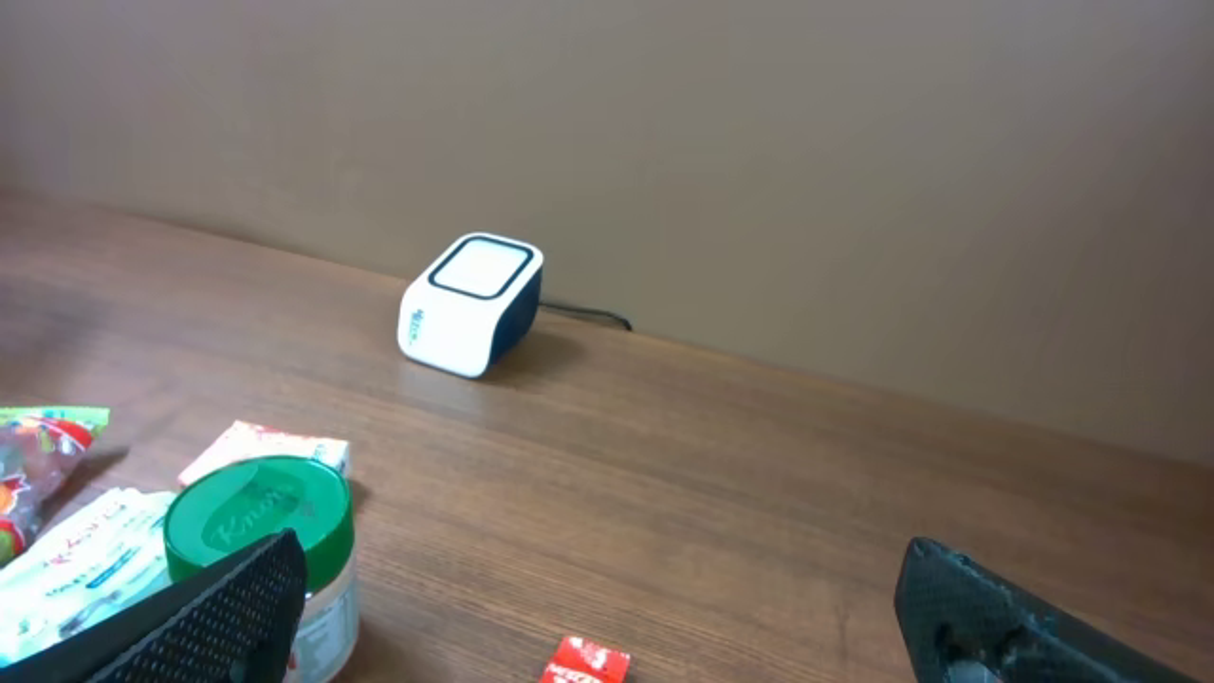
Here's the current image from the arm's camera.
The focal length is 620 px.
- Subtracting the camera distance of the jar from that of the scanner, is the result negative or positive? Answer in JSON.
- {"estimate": "positive"}
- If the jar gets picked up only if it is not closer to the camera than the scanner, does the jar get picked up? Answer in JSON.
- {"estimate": "no"}
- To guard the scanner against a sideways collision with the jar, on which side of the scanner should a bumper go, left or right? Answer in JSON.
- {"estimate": "left"}
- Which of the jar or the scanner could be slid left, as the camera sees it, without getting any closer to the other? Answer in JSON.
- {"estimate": "the jar"}
